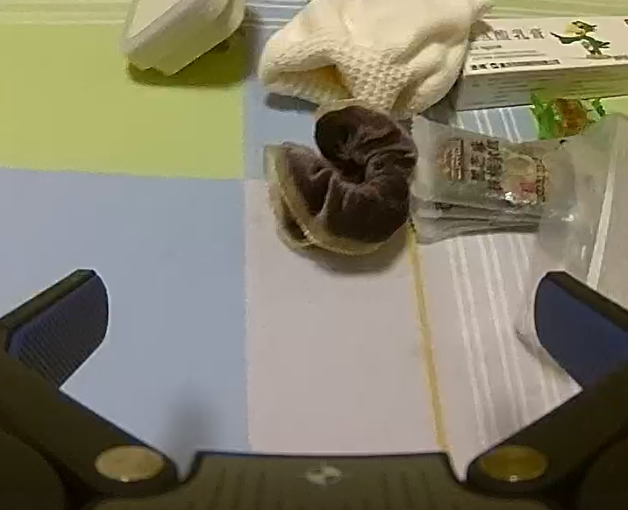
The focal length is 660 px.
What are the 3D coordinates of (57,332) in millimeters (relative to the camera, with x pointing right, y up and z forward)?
(-47, -16, 115)

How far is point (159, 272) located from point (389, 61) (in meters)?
0.13

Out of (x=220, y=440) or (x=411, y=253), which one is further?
(x=411, y=253)

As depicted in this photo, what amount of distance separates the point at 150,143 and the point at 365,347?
0.13 meters

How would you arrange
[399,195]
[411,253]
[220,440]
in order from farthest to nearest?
[411,253], [399,195], [220,440]

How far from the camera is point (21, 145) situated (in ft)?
0.93

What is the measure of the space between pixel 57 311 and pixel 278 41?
0.666 feet

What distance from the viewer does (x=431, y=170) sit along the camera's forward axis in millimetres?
276

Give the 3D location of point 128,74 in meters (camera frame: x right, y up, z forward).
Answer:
(-0.093, 0.088, 0.309)

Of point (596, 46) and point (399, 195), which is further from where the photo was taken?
point (596, 46)

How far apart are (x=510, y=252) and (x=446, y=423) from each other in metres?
0.09

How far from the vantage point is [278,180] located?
0.846ft

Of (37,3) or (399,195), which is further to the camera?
(37,3)

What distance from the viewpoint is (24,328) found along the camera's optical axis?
104 millimetres

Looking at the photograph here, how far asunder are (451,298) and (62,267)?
6.38 inches

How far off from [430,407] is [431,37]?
16.0 cm

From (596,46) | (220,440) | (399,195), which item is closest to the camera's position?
(220,440)

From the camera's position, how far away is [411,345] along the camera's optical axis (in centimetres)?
26.1

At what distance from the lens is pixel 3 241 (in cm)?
26.0

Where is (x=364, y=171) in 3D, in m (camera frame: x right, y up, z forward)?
(0.020, 0.034, 0.264)

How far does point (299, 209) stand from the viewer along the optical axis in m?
0.25

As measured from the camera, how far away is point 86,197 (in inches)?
10.81

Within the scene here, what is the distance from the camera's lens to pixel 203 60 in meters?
0.32
